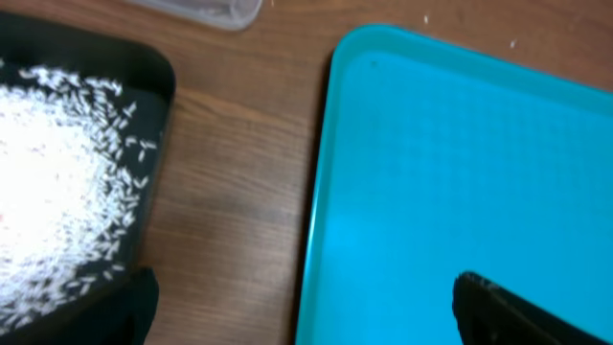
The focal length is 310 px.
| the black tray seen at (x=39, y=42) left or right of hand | left |
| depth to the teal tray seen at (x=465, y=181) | 25.2 cm |
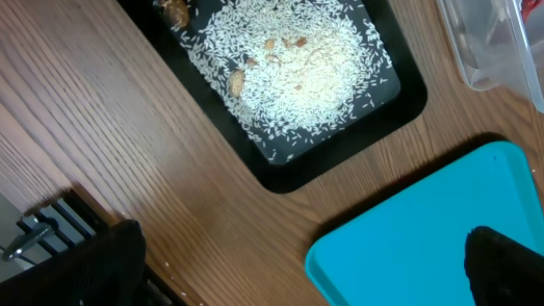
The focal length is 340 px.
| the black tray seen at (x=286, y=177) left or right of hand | left |
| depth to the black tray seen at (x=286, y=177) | 36.4 cm |
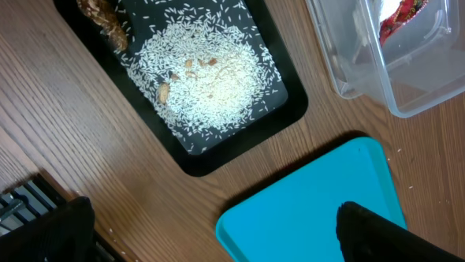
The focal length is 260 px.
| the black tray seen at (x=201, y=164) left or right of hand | left |
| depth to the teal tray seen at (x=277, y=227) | 45.1 cm |
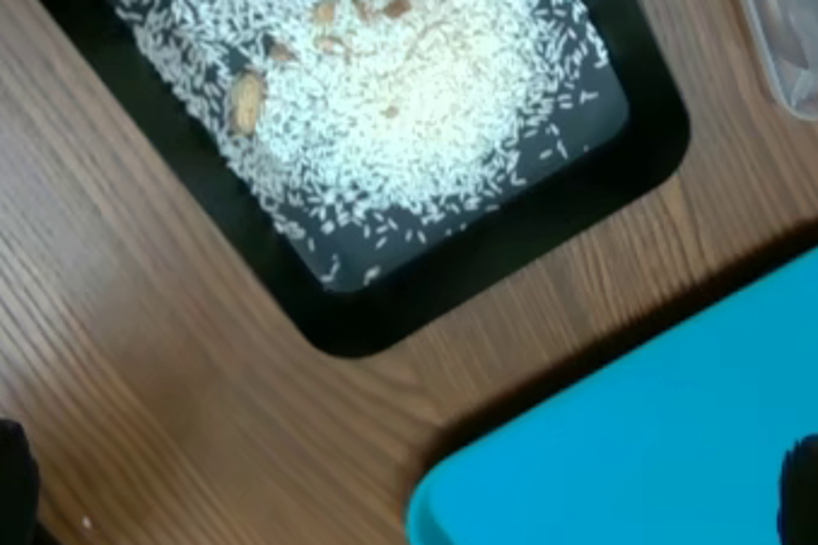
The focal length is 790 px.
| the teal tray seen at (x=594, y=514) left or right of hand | right |
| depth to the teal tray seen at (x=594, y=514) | 45.2 cm |
